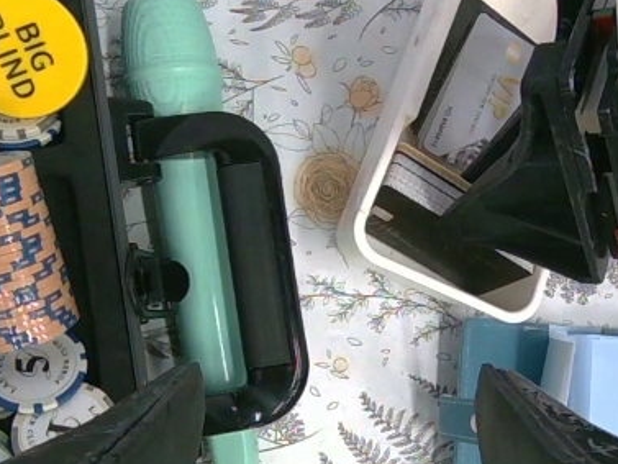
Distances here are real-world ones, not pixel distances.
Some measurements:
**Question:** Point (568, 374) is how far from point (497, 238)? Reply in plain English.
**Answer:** Point (497, 238) and point (568, 374) sit about 11.7 centimeters from each other.

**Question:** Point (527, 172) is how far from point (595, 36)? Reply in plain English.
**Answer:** Point (595, 36) and point (527, 172) sit about 5.2 centimeters from each other.

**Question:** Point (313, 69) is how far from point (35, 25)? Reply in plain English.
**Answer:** Point (35, 25) and point (313, 69) sit about 14.5 centimeters from each other.

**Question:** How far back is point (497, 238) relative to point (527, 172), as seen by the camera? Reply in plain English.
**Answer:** In this image, point (497, 238) is behind point (527, 172) by roughly 3.9 centimeters.

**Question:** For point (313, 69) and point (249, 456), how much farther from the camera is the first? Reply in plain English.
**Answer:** Point (313, 69) sits deeper in the scene than point (249, 456), by 6.2 centimeters.

